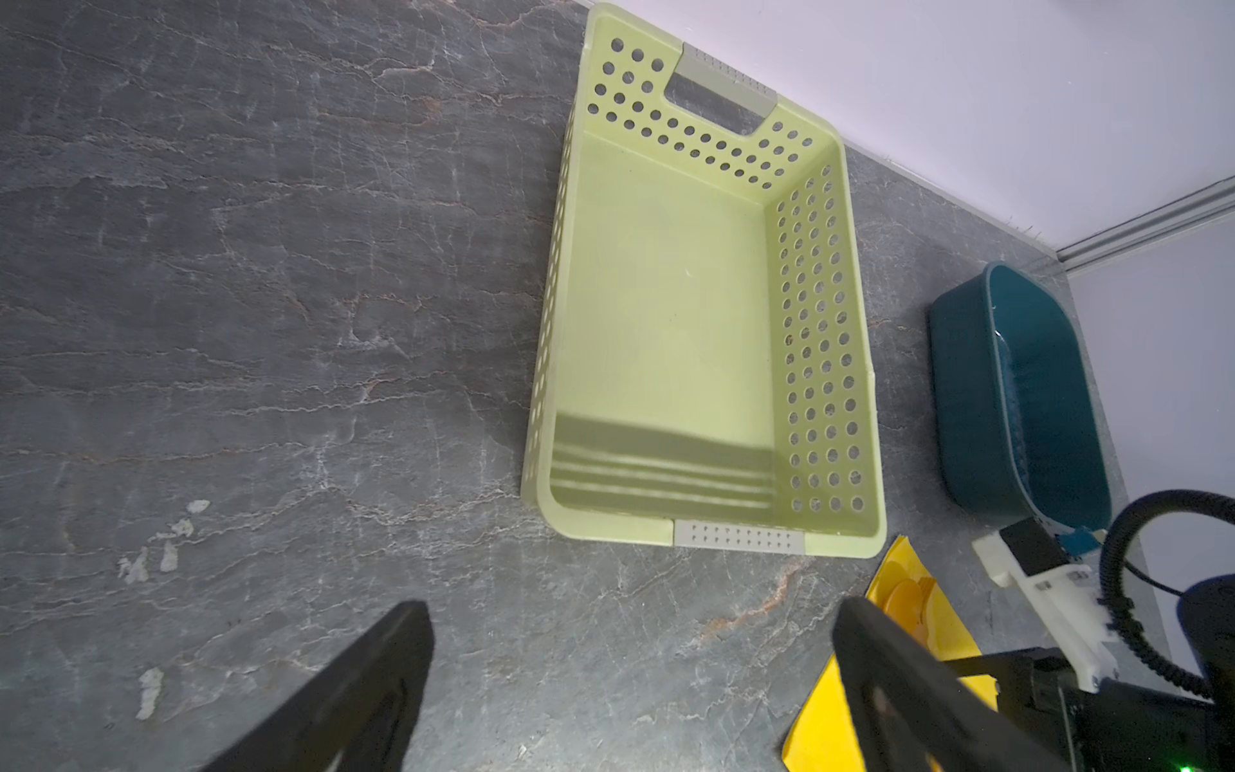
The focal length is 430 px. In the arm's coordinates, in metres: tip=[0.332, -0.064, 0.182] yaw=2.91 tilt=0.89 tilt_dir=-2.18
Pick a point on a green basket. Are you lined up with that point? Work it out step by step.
Green basket: at (705, 430)
Going straight down, the gripper lands at: (493, 578)
Offset right in the picture ≈ 0.141 m
Offset up in the picture ≈ 0.091 m
Picture right, in the arm's axes = (cos(yaw), sin(yaw)) = (cos(2.91), sin(2.91)) = (-0.973, 0.230)
Picture up, in the arm's axes = (-sin(yaw), cos(yaw)) = (-0.230, -0.973)
Move = offset right × picture right + offset up × picture up = 0.141 × (-0.973, 0.230) + 0.091 × (-0.230, -0.973) = (-0.158, -0.056) m
Target = tip + move = (0.332, -0.064) + (-0.158, -0.056) = (0.174, -0.120) m
Length of the move = √((-0.158)² + (-0.056)²) = 0.168 m
Lined up (within 0.02 m)? 0.168 ≥ 0.02, so no
